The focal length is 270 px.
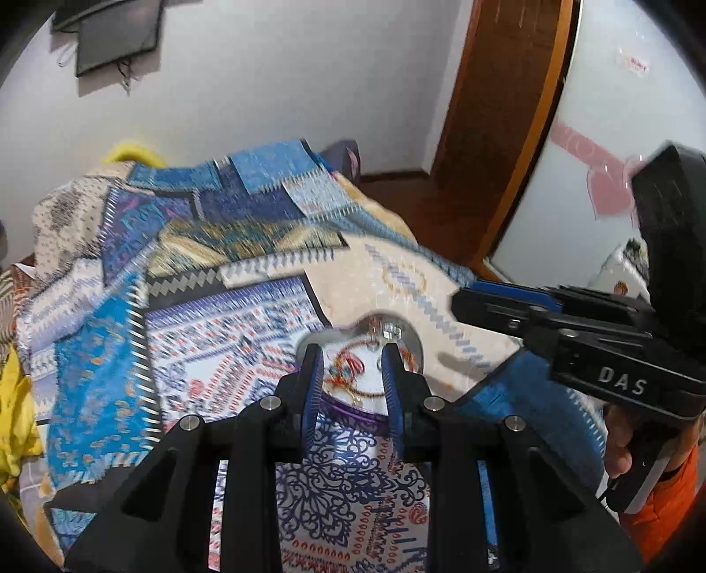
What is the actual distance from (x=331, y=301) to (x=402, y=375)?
18.2cm

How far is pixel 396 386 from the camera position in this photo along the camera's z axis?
0.09 m

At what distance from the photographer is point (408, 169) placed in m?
2.01

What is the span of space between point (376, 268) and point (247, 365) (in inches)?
7.14

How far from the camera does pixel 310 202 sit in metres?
0.57

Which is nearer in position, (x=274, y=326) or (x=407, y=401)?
(x=407, y=401)

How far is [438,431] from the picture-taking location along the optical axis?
0.07 metres

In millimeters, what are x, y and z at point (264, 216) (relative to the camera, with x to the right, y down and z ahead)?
(-181, -138, 517)

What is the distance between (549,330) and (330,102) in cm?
157.9

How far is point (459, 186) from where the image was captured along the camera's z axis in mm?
1825

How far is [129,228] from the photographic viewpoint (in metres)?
0.33

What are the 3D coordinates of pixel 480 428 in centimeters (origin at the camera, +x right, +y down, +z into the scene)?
(3.8, 4.3, 6.6)

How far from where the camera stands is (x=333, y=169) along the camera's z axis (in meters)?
0.66

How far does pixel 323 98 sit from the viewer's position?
122.2 cm

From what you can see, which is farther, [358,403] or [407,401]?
[358,403]

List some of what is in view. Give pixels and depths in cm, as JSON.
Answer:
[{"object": "wooden door", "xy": [507, 110], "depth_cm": 125.0}, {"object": "purple wall", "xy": [412, 341], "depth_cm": 21.6}]

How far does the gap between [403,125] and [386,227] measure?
60.96 inches

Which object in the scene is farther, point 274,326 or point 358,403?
point 274,326
